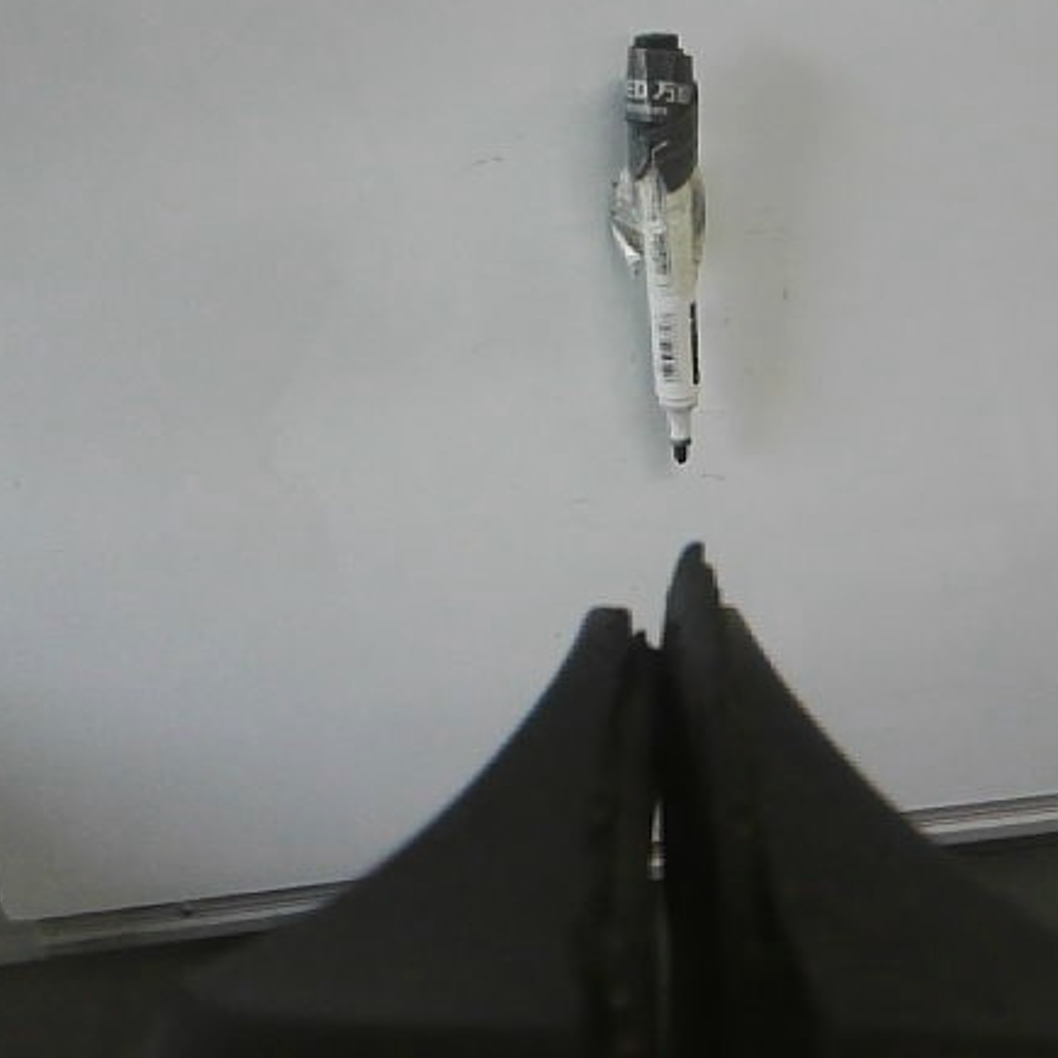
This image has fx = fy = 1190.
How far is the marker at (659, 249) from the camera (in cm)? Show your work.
True size ≈ 11.1 cm
Edges: (659, 35), (659, 400)
Size in the image = 400 − 35 = 365 px
Depth = focal length × true size / size in the image = 1190 × 11.1 / 365 = 36.2 cm
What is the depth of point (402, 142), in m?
0.365
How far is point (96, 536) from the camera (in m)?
0.409
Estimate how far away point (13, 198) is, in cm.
36.4
